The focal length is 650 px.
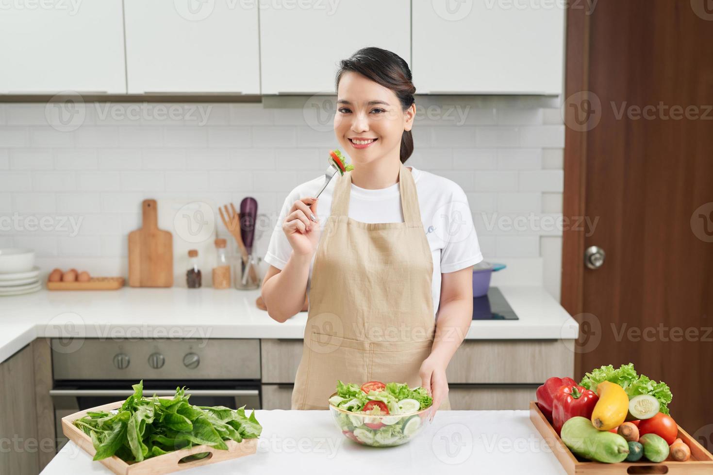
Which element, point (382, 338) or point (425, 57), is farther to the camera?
point (425, 57)

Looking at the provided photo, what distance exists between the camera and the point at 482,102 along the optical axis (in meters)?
2.59

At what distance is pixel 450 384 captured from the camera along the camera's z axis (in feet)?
7.74

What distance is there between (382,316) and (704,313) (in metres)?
1.88

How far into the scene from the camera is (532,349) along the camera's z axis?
7.68 ft

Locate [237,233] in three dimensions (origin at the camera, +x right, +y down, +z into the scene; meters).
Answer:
(-0.53, -0.02, 2.89)

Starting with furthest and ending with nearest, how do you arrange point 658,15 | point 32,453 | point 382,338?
point 658,15
point 32,453
point 382,338

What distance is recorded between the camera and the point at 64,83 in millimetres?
2488

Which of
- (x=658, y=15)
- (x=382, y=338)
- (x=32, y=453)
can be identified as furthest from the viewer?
(x=658, y=15)

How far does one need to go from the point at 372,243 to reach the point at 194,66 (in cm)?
117

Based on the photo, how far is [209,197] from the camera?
2.95 m

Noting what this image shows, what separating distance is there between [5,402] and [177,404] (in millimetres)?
1195

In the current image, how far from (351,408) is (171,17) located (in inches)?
70.9

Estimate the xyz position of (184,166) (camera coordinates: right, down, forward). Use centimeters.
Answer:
(-77, -32, 292)

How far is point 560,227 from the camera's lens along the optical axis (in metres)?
2.94

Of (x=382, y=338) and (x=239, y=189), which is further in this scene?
(x=239, y=189)

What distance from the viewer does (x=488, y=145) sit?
9.50 ft

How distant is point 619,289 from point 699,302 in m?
0.35

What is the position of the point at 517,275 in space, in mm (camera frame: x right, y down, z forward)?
(731, 171, 2959)

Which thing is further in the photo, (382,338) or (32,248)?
(32,248)

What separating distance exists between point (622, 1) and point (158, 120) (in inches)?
82.1

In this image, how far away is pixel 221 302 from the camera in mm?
2668

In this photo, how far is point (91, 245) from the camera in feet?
9.71
